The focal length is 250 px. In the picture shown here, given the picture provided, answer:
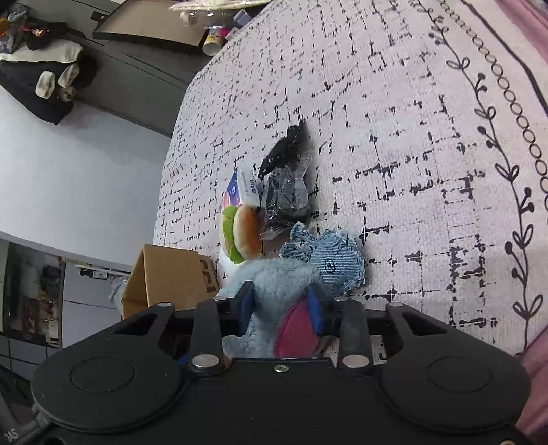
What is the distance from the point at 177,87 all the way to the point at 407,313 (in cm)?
147.9

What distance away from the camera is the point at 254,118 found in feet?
1.022

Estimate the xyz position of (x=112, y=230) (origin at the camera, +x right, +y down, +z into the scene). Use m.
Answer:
(-0.930, 0.027, 1.189)

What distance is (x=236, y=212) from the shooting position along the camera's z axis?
0.206m

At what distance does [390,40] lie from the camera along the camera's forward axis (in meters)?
0.167

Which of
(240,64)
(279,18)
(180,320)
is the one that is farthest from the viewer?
(240,64)

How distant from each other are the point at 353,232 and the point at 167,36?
2.811 feet

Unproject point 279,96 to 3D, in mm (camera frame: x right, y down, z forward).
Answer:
(-3, -155, 280)

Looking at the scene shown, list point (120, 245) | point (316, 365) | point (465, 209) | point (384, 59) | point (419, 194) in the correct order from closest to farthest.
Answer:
point (316, 365)
point (465, 209)
point (419, 194)
point (384, 59)
point (120, 245)

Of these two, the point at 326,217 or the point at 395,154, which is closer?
the point at 395,154

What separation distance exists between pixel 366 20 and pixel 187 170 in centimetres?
38.9

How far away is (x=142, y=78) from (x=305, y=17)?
3.933ft

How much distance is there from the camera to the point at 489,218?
10.9 centimetres

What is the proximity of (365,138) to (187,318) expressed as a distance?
0.165 metres

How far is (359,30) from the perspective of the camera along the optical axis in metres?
0.200

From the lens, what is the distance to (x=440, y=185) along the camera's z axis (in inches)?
5.22

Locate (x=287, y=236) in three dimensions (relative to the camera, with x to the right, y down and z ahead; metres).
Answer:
(0.005, 0.009, 0.215)

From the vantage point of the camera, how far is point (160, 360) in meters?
0.052

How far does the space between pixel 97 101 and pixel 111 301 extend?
1.269 meters

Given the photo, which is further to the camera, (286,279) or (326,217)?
(326,217)

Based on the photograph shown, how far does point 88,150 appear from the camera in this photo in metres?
1.128

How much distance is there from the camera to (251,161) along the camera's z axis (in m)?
0.293

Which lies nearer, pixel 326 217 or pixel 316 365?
pixel 316 365
